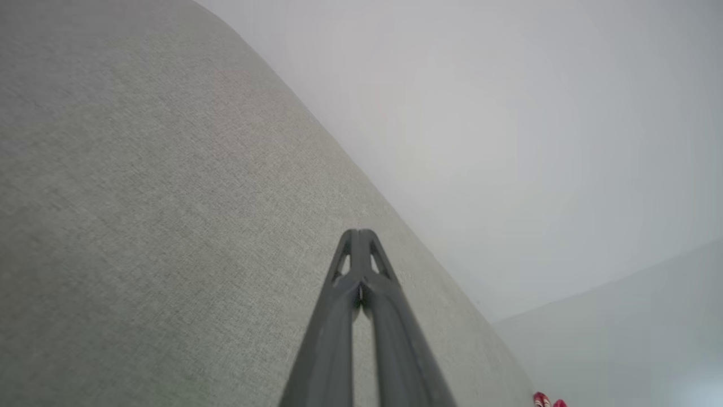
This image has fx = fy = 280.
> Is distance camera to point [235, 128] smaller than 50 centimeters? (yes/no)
Yes
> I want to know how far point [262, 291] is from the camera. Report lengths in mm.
183 millimeters
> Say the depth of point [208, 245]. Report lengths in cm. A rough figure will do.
17 centimeters
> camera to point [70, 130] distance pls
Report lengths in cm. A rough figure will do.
15 centimeters
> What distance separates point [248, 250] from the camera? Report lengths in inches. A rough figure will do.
7 inches
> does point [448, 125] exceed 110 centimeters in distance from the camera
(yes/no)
No
